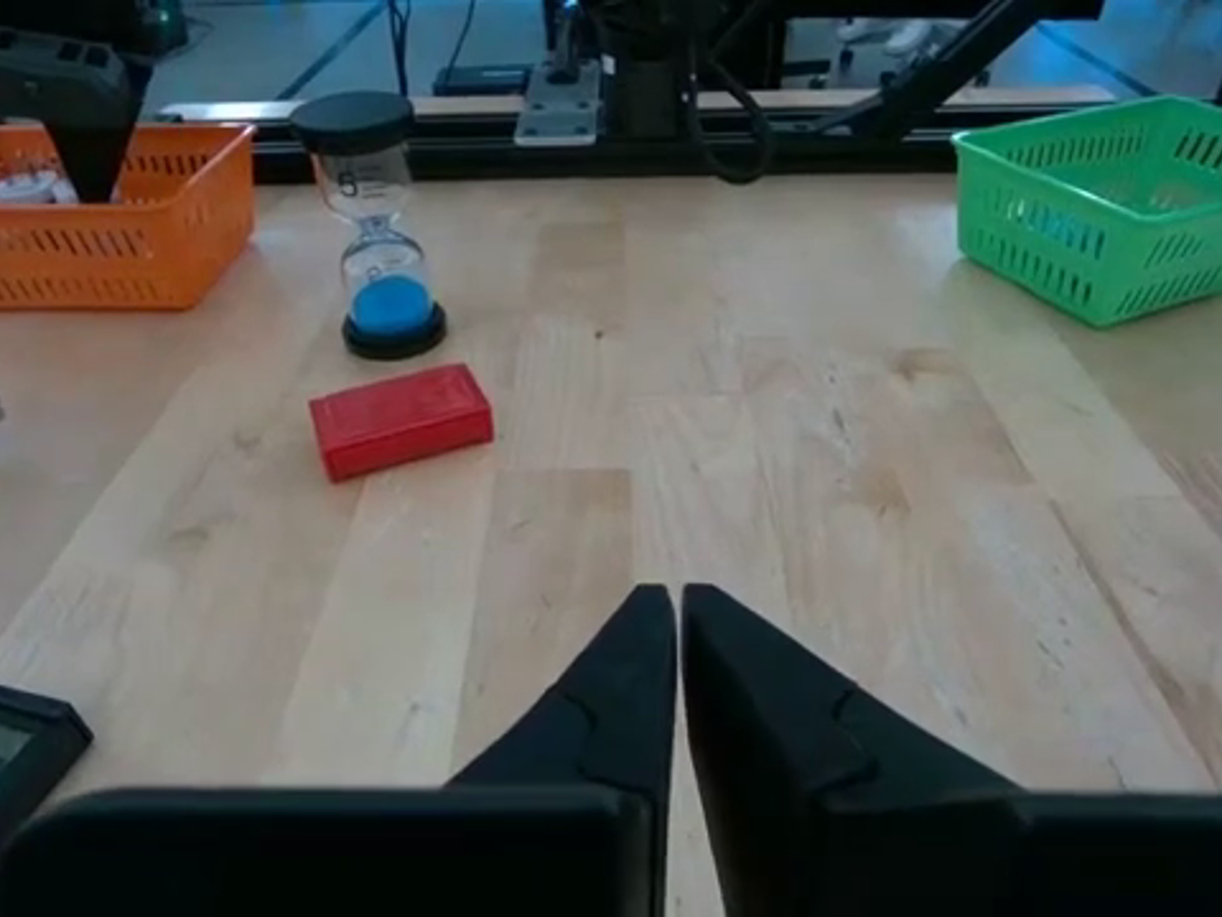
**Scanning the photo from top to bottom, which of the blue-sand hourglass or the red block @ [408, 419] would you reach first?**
the blue-sand hourglass

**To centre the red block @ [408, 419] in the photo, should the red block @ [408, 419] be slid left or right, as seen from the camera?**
right

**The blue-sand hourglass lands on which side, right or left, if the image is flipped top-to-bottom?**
left

